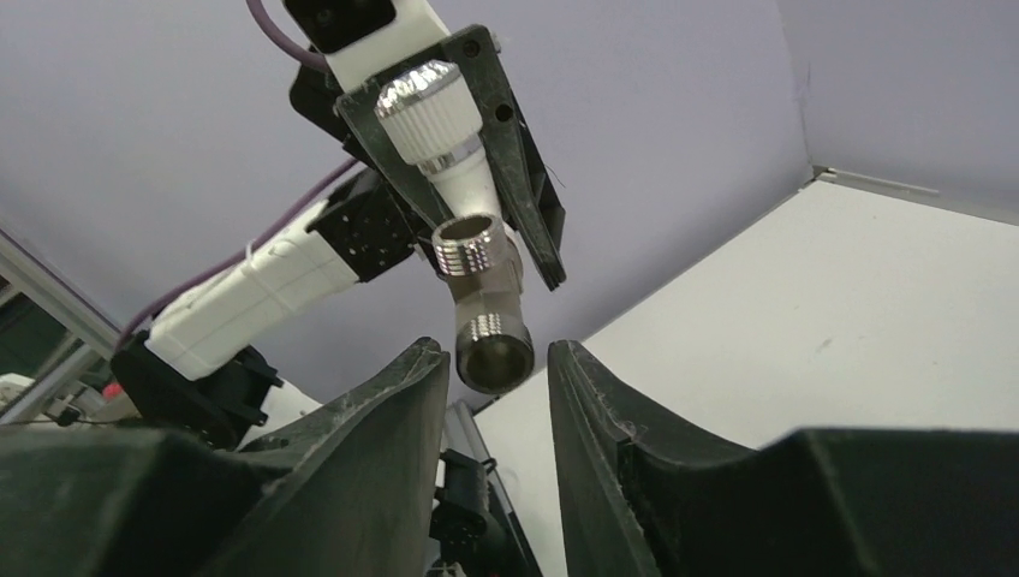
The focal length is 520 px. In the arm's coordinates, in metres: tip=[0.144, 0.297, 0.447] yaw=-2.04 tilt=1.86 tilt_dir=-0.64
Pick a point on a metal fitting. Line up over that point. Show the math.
Metal fitting: at (476, 249)
Going straight down, the gripper lands at: (497, 349)
Offset right in the image ≈ 0.006 m (as if seen from straight overhead; perspective puts the point's pixel left of the landing spot)
Offset up in the image ≈ 0.020 m
Image right, in the arm's axes = (cos(yaw), sin(yaw)) = (cos(-2.04), sin(-2.04)) = (-0.452, -0.892)
Image up, in the arm's axes = (-sin(yaw), cos(yaw)) = (0.892, -0.452)
Move = offset right × image right + offset up × image up = 0.006 × (-0.452, -0.892) + 0.020 × (0.892, -0.452) = (0.015, -0.014) m
Target = tip + move = (0.144, 0.297) + (0.015, -0.014) = (0.159, 0.283) m
Distance to move = √(0.015² + (-0.014)²) = 0.021 m
Lined up before moving (within 0.02 m)? 0.021 ≥ 0.02, so no
